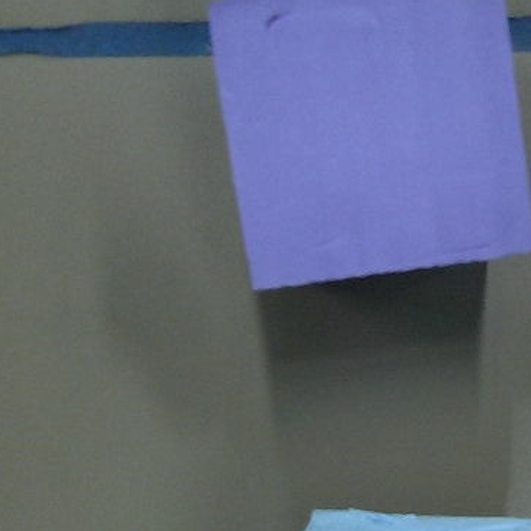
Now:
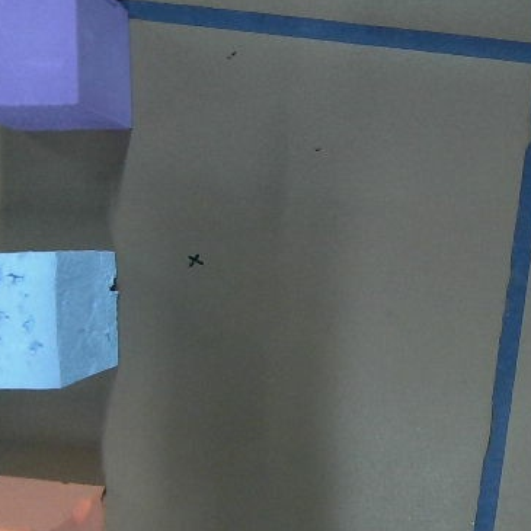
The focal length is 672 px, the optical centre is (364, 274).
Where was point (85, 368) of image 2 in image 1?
out of view
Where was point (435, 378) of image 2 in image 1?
out of view
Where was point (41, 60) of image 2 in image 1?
[449, 172]
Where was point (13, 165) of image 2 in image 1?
[289, 334]
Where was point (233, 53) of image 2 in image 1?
out of view
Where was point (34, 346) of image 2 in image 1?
out of view
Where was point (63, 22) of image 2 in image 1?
[487, 87]
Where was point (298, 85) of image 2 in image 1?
out of view
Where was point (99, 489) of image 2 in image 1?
out of view
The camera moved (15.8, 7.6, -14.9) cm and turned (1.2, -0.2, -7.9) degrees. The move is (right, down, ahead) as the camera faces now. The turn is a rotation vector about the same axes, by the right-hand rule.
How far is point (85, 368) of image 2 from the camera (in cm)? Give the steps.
In image 1: out of view, so can't triangulate
Depth ≈ 31.7 cm
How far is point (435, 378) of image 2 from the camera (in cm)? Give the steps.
In image 1: out of view, so can't triangulate
Depth ≈ 34.6 cm
